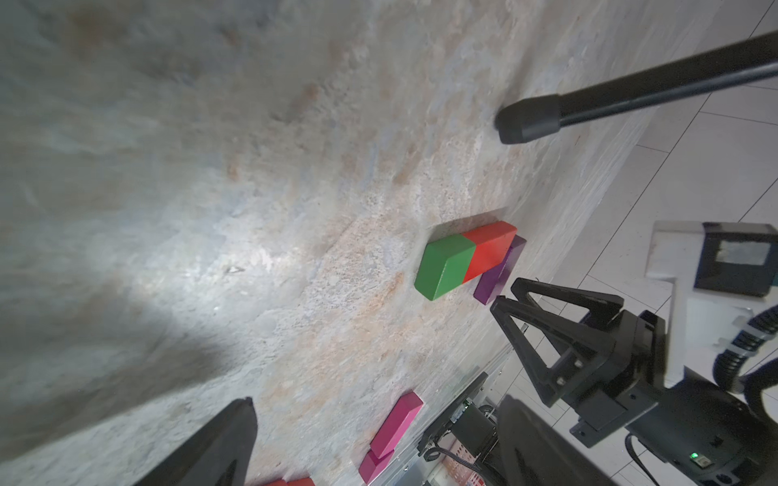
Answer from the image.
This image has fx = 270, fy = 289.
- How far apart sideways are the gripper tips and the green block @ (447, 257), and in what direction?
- 0.036 meters right, more or less.
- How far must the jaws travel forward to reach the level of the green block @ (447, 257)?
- 0.065 meters from the fingertips.
